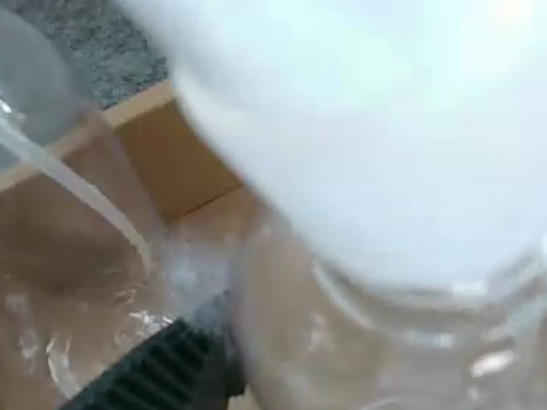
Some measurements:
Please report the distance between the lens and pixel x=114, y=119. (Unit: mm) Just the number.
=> 147
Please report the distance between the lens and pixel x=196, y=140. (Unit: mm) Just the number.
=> 164
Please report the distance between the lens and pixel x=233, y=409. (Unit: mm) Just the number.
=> 149
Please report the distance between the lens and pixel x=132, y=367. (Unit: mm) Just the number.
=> 102
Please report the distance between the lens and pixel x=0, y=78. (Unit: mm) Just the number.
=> 89
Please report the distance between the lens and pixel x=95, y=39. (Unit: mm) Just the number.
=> 225
